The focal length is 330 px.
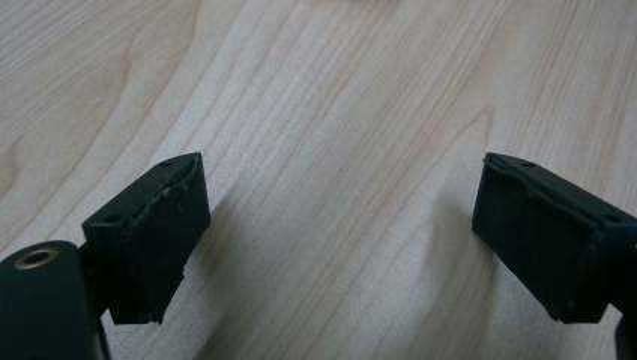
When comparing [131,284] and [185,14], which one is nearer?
[131,284]

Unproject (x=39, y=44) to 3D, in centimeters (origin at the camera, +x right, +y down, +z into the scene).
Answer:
(-11.1, -5.4, 12.9)

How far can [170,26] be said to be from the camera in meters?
0.134

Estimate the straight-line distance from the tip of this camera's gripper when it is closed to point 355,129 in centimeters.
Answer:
1.6

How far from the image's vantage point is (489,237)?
0.297 ft

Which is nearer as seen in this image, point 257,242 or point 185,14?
point 257,242

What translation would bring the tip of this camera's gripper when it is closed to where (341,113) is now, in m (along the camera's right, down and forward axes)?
(0.004, -0.019, 0.009)

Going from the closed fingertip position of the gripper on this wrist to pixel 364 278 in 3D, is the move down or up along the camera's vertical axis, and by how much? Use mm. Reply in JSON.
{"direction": "down", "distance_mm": 33}

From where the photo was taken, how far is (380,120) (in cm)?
11.5

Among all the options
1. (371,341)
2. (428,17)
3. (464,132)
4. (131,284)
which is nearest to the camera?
(131,284)

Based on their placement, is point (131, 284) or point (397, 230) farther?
point (397, 230)

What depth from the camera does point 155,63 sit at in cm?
12.5

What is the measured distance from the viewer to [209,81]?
122 millimetres

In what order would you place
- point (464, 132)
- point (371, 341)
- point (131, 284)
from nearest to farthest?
point (131, 284) → point (371, 341) → point (464, 132)

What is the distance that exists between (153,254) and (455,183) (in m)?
0.089

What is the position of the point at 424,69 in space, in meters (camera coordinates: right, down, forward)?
(0.041, -0.042, 0.125)

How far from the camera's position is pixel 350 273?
9.4 centimetres

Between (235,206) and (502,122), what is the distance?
0.097m

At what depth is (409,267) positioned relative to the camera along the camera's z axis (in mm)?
95

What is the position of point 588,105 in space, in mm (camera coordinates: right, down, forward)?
(99, -27, 118)

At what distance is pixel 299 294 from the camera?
0.091 metres

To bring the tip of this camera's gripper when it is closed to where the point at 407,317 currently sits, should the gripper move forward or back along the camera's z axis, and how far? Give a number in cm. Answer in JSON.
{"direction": "back", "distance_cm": 1.9}

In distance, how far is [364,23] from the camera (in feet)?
0.442

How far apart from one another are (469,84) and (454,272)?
0.071 m

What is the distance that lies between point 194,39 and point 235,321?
108 mm

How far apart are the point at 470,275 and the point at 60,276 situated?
0.317 ft

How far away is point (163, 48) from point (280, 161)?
70mm
